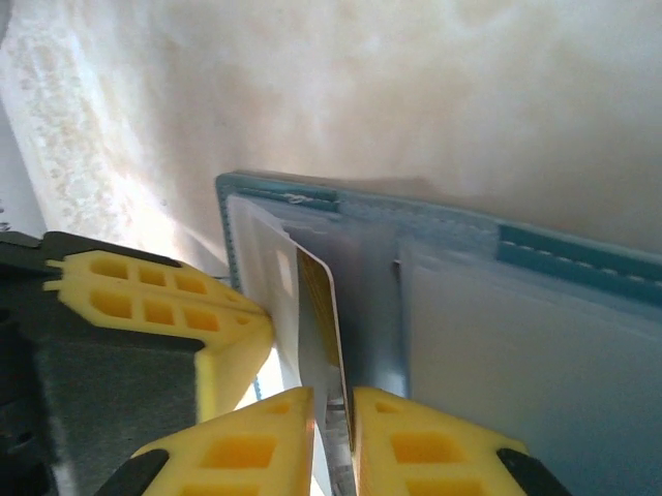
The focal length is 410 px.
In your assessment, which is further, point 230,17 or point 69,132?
point 69,132

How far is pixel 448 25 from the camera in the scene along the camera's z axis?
0.222ft

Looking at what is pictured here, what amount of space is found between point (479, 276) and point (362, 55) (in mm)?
50

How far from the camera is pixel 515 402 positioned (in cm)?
7.7

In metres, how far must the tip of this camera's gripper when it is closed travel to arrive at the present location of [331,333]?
0.016

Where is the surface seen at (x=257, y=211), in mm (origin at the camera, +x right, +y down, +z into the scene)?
(-22, -12, 121)

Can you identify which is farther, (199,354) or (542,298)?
(199,354)

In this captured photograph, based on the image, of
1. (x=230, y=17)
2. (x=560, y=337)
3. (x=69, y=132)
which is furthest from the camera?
(x=69, y=132)

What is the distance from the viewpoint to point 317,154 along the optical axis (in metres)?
0.102

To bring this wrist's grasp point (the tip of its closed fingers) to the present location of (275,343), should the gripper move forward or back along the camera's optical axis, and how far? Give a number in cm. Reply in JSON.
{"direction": "forward", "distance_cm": 4.2}

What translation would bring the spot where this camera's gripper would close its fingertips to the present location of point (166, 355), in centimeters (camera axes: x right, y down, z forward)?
(-4.0, -1.1, 0.3)

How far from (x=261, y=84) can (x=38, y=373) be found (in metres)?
0.087

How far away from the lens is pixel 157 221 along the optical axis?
0.206 meters

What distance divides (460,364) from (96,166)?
25.9 centimetres

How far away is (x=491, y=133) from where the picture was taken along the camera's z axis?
0.225 ft

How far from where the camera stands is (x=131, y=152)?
20.0cm

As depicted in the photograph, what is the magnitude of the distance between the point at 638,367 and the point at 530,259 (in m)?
0.022

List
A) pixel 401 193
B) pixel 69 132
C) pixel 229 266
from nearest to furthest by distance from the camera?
pixel 401 193 < pixel 229 266 < pixel 69 132

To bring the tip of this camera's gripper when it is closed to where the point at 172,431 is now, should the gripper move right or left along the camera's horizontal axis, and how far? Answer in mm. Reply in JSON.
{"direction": "left", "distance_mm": 43}

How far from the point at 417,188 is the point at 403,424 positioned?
4.5 cm

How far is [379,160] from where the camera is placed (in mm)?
88

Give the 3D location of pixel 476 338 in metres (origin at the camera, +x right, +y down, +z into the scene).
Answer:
(0.028, 0.017, 0.078)

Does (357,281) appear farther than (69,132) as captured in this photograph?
No

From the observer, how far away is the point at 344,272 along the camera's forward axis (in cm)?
10.0

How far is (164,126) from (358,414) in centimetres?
13.8

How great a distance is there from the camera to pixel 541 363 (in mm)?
70

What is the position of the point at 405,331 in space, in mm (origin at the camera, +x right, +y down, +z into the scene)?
(17, 18, 91)
